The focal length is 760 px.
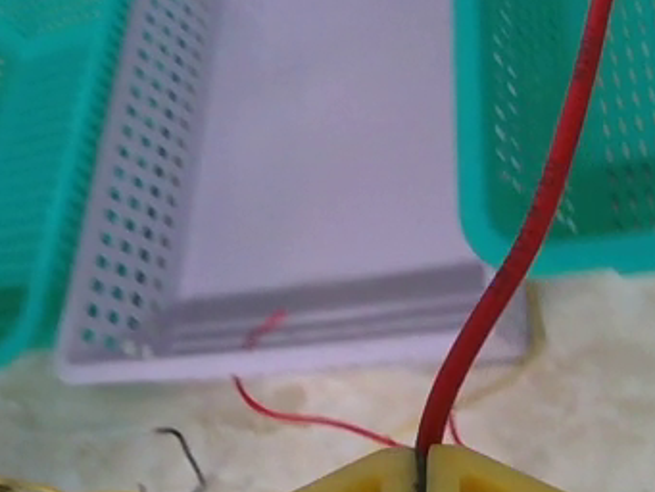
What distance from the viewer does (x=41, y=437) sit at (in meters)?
0.535

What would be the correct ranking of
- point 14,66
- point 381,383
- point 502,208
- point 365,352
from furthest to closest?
point 14,66 → point 381,383 → point 365,352 → point 502,208

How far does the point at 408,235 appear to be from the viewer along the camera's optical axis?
44.1 cm

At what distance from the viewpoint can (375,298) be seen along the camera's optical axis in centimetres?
43.8

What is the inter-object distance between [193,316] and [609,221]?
0.882ft

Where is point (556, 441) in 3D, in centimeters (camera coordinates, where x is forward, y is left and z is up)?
(36.2, -11.1, -9.5)

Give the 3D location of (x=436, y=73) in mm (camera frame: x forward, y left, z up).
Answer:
(469, -69, 109)

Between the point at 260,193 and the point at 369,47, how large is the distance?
4.83 inches

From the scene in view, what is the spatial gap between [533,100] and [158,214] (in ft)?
0.851

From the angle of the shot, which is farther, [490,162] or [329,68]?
[329,68]

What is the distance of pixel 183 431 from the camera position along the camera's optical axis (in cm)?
47.7

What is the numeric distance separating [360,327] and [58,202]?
184 mm

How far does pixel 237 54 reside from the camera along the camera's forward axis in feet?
1.865

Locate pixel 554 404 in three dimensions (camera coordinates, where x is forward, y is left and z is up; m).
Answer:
(0.368, -0.112, -0.078)

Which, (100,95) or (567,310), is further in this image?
(100,95)

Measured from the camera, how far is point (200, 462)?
463 mm

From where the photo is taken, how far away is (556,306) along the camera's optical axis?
38.3 centimetres

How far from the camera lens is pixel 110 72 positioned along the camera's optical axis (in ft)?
1.595

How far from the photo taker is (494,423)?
0.380m

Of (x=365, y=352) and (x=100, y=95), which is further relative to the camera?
(x=100, y=95)

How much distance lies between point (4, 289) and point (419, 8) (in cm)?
37.3

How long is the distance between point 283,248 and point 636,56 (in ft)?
0.792

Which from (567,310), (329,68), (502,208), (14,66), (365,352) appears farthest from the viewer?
(14,66)
